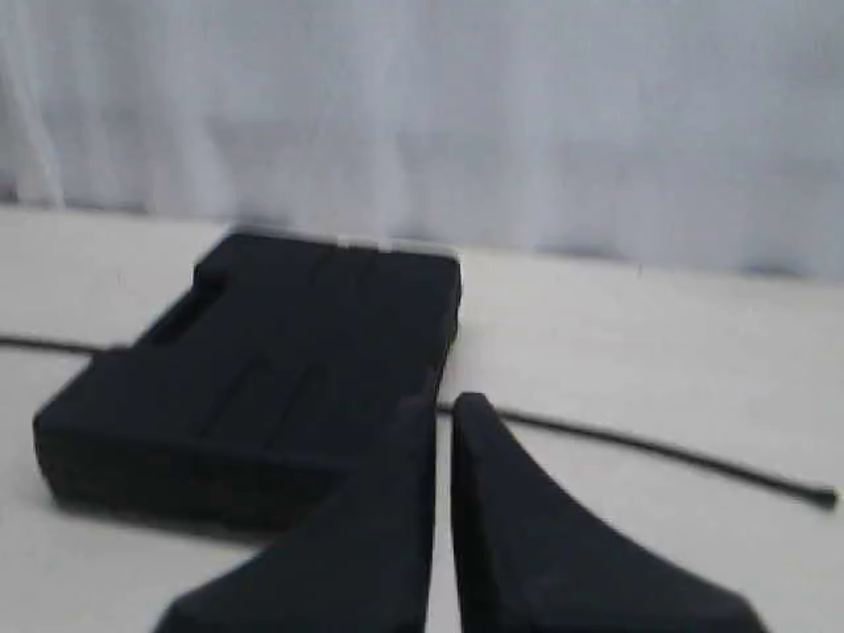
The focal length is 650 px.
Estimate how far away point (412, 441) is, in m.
0.096
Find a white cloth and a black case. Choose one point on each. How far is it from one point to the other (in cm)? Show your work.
White cloth: at (652, 132), depth ≈ 60.9 cm
Black case: at (244, 405), depth ≈ 36.2 cm
Offset in the image plane ≈ 37.7 cm
Depth offset = 60.9 - 36.2 = 24.7 cm
Total distance = sqrt(offset in the image plane^2 + depth offset^2) = sqrt(37.7^2 + 24.7^2) = 45.1 cm
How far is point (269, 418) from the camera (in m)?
0.354
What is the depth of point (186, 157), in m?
0.708
